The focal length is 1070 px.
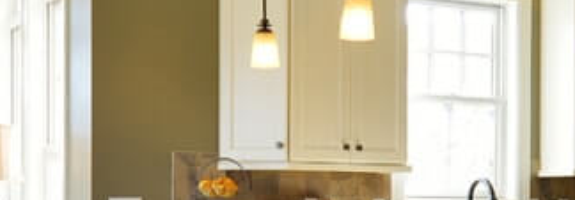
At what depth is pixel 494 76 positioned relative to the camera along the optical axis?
6.32 m

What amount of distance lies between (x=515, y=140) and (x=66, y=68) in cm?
264

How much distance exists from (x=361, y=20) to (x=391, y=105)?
1719mm

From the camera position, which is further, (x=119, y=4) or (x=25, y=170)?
(x=25, y=170)

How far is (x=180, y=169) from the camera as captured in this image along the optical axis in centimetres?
509

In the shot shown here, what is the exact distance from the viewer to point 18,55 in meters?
6.67

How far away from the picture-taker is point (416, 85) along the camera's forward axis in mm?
6055

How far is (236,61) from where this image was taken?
5.14 m

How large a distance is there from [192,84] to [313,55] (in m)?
0.59

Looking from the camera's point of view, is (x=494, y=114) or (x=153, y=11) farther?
(x=494, y=114)

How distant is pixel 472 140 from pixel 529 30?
2.34 ft

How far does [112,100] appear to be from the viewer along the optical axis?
4.95 m

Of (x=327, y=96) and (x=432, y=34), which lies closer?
(x=327, y=96)

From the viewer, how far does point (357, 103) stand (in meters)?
5.28

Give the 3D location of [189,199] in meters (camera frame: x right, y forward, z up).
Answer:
(-0.47, 5.12, -0.48)

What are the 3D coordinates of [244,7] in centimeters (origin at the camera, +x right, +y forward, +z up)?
(-21, 514, 44)

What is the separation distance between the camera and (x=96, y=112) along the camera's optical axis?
193 inches

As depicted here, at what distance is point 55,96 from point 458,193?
2.36 meters

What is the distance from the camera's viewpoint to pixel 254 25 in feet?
16.8

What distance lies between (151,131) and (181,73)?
32 cm

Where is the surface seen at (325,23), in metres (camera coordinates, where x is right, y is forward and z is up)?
(0.18, 5.18, 0.36)
